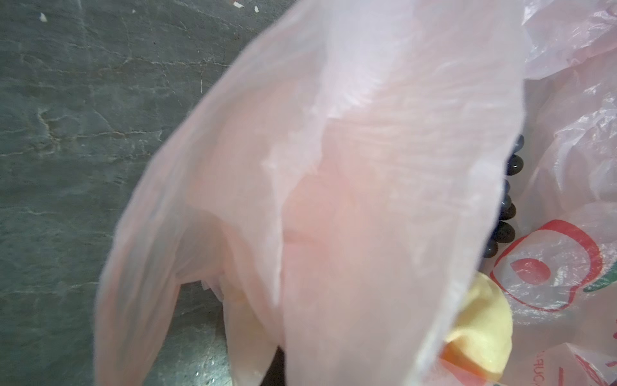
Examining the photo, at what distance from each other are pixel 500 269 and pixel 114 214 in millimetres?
267

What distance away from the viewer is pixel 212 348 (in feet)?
0.385

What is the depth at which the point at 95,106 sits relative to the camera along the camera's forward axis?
0.116 meters

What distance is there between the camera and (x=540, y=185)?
18.4 cm

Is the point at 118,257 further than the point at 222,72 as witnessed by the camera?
No

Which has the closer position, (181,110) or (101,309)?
(101,309)

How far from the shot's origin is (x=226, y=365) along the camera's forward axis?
0.118 metres

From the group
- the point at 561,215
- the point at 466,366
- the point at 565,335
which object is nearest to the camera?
the point at 466,366

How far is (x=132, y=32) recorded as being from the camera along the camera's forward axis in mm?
130

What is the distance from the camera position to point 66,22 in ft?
0.385

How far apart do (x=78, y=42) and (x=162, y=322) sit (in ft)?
0.485

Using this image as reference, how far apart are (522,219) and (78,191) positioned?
315mm

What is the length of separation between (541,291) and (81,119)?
1.021ft

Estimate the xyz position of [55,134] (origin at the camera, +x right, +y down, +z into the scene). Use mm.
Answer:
(-125, -23, 107)

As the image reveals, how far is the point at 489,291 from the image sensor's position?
13.0 centimetres

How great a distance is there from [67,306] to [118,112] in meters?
0.092

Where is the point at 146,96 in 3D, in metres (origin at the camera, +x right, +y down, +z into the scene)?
(-0.095, -0.048, 0.127)

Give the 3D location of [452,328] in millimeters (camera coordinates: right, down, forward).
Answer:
(80, 74, 119)

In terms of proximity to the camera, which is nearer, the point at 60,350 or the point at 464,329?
the point at 60,350

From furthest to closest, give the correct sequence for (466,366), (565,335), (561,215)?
(561,215) > (565,335) > (466,366)

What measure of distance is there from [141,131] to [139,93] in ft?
0.072

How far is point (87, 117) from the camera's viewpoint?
0.113m

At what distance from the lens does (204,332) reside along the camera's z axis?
11.7 cm
